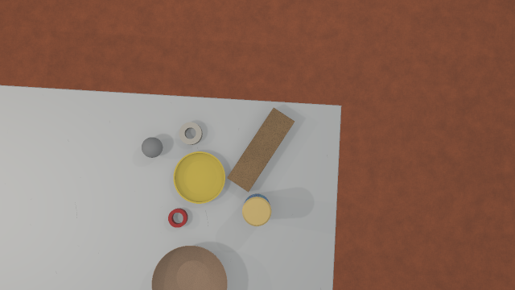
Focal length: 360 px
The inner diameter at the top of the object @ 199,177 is 0.14 m.
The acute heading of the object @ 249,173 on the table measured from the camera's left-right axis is 57°.
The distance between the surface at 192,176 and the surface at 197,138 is 0.11 m.
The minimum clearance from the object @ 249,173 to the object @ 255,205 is 0.01 m.
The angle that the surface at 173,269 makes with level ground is 34°.
